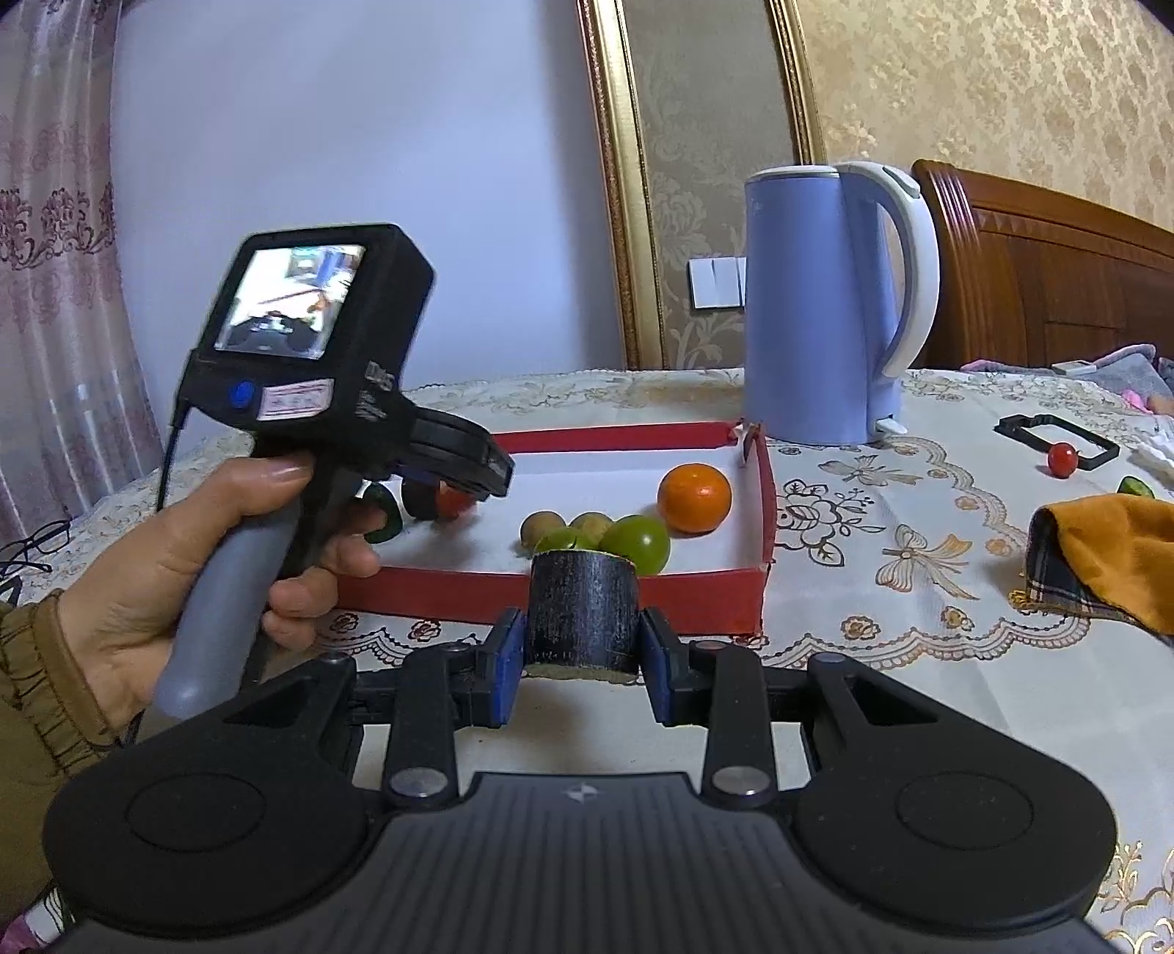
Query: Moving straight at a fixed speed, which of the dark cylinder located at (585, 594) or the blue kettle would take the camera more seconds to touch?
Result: The blue kettle
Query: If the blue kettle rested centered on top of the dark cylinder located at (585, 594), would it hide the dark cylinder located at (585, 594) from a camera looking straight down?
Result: Yes
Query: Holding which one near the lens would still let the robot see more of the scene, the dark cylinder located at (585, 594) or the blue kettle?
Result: The dark cylinder
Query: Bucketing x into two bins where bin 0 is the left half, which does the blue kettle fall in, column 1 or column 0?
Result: Column 1
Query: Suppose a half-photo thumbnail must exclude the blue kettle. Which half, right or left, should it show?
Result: Left
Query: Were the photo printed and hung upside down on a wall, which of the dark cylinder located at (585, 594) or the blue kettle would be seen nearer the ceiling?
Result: The dark cylinder
